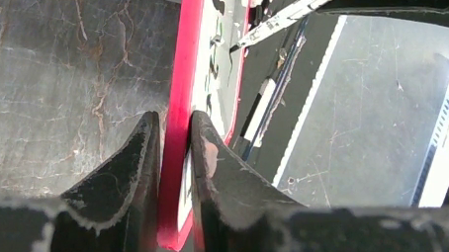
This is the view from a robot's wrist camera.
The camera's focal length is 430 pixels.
Input: I need the distance between the fingertips and the marker.
Output: Approximately 13.3 cm.
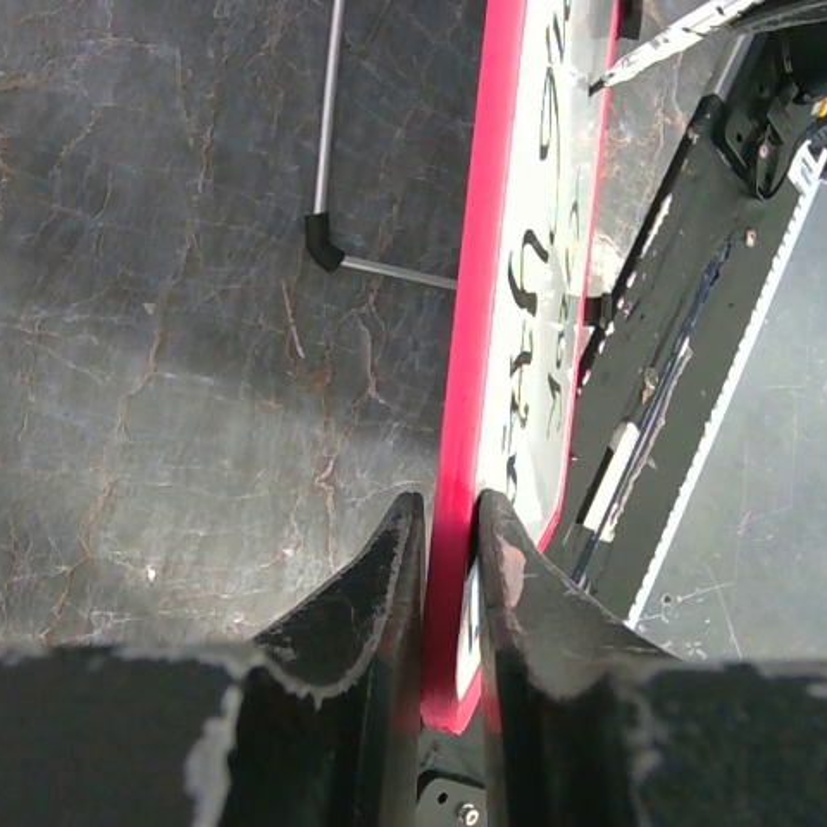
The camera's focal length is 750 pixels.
Input: I need the distance between the fingertips and the marker at (638, 59).
Output: Approximately 21.3 cm.
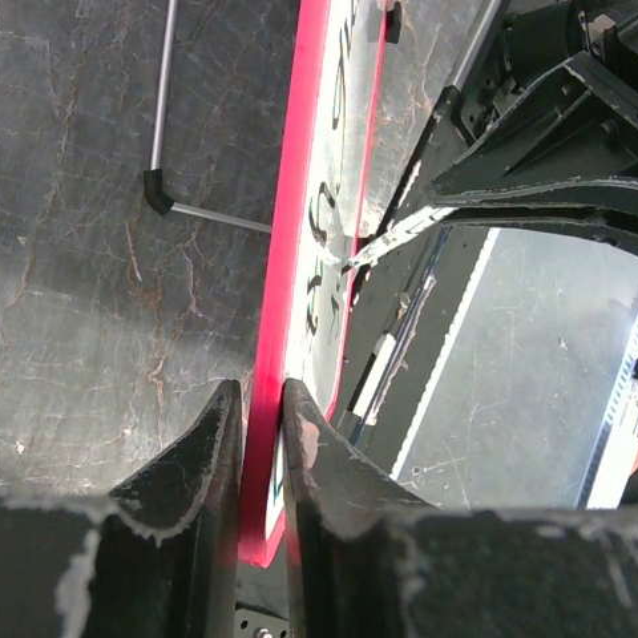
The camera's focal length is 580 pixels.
Input: I need the distance between the fingertips and the board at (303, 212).
Output: Approximately 4.9 cm.
